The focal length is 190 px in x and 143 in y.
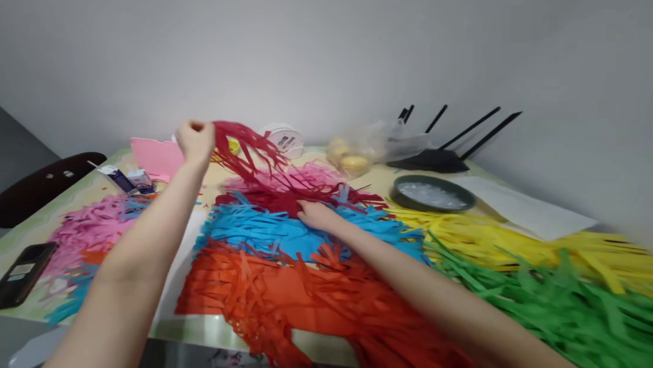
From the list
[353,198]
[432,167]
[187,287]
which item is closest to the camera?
[187,287]

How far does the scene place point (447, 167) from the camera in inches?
36.12

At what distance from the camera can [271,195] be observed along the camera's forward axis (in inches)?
20.53

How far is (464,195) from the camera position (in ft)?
2.271

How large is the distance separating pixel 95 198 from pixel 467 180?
4.137ft

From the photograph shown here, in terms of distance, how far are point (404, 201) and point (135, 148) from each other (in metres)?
0.835

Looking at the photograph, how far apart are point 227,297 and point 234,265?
71 millimetres

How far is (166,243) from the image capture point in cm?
18.4

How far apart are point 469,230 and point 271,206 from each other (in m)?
0.423

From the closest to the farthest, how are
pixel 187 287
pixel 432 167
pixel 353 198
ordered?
1. pixel 187 287
2. pixel 353 198
3. pixel 432 167

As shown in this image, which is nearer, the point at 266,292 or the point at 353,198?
the point at 266,292

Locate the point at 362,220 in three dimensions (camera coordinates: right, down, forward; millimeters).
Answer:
(73, 112, 520)

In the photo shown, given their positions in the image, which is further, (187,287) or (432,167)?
(432,167)

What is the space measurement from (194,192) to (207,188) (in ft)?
1.184

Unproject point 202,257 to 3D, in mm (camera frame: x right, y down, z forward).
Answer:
(-246, 214, 342)

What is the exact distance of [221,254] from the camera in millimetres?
355

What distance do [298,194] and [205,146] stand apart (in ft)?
1.088

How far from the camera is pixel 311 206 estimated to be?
461 millimetres

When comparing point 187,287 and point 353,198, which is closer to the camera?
point 187,287

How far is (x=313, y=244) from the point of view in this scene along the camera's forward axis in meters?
0.463

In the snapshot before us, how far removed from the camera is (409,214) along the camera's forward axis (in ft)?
2.042

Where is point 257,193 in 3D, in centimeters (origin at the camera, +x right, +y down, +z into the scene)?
(-18.2, 3.8, 52.1)

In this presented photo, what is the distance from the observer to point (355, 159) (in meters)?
0.709
